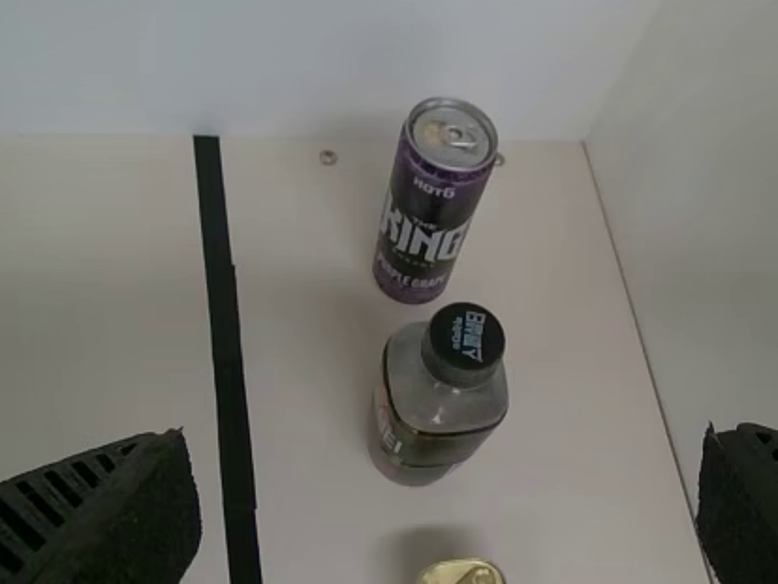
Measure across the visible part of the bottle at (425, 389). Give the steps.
Actual span ≈ 6.9 cm
Endpoints: (379, 393), (507, 384)
Span in the image = √((507 - 379)² + (393 - 384)²) = 128 px
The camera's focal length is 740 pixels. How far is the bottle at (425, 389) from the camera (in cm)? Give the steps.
Depth = focal length · actual span / span in the image = 740 · 6.9 / 128 = 39.9 cm
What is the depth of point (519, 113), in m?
0.606
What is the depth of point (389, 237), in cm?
49.2
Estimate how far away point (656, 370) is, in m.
0.577
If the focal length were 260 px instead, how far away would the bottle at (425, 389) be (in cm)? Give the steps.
Depth = focal length · actual span / span in the image = 260 · 6.9 / 128 = 14.0 cm
